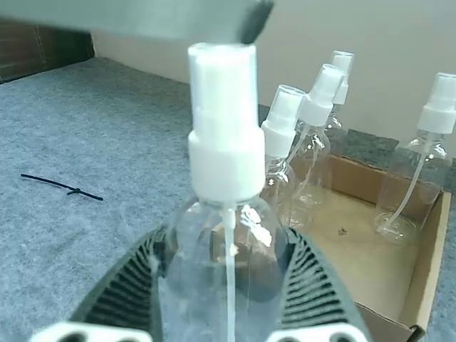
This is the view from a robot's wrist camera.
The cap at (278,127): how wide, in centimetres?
1.7 centimetres.

